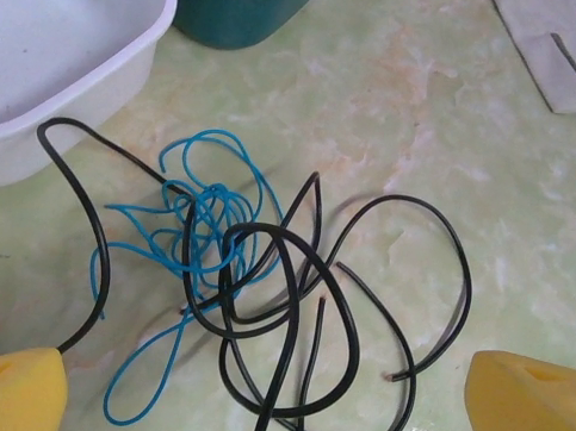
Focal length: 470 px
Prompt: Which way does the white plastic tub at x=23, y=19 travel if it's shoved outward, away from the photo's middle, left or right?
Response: Left.

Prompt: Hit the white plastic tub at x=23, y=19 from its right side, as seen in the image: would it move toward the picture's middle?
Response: No.

